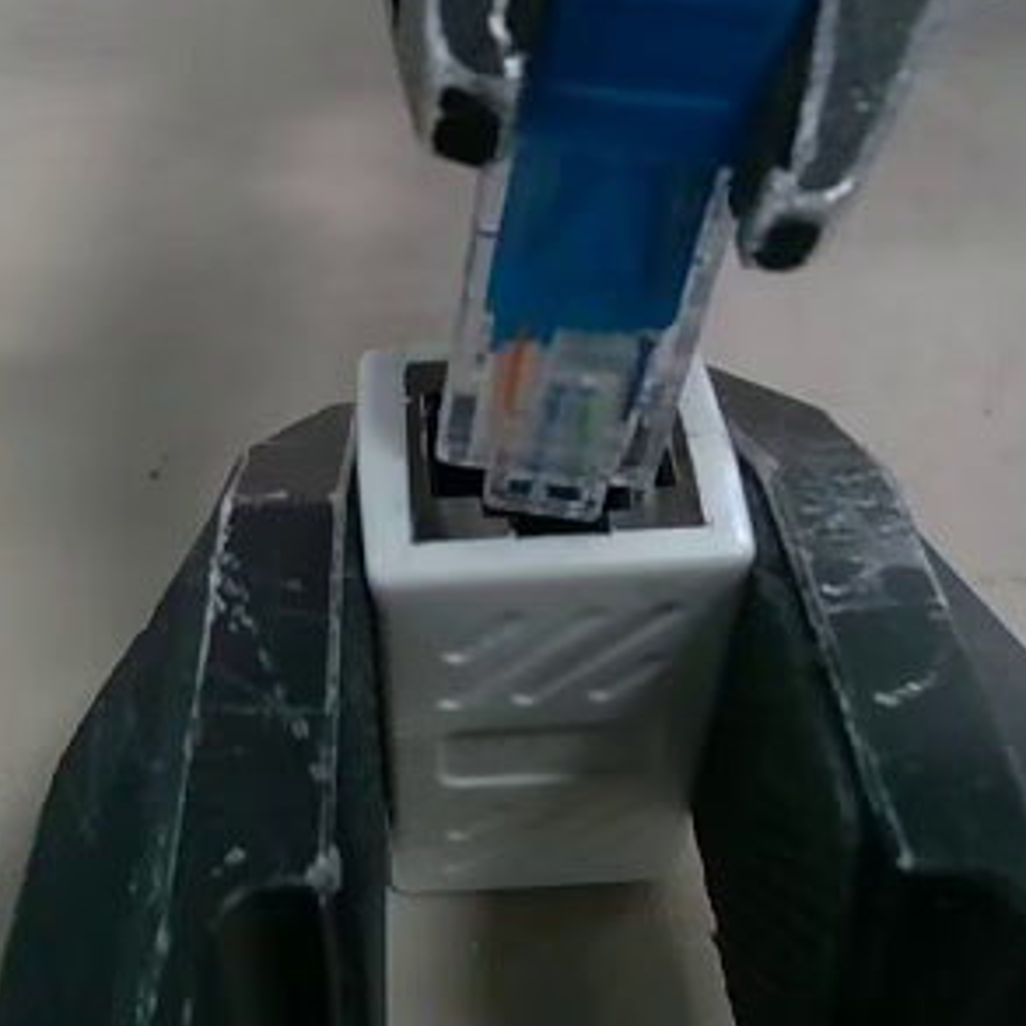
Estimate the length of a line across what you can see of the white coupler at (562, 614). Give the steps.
Actual span ≈ 1.9 cm
Endpoints: (380, 625), (736, 604)
Apparent span = √((736 − 380)² + (625 − 604)²) = 357 px
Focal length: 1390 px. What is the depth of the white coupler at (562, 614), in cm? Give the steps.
Distance from the camera = focal length × actual span ÷ apparent span = 1390 × 1.9 ÷ 357 = 7.4 cm
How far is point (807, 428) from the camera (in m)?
0.08
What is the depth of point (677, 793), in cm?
8.5
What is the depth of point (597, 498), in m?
0.07
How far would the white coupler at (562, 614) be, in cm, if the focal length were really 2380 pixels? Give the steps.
Distance from the camera = focal length × actual span ÷ apparent span = 2380 × 1.9 ÷ 357 = 12.7 cm
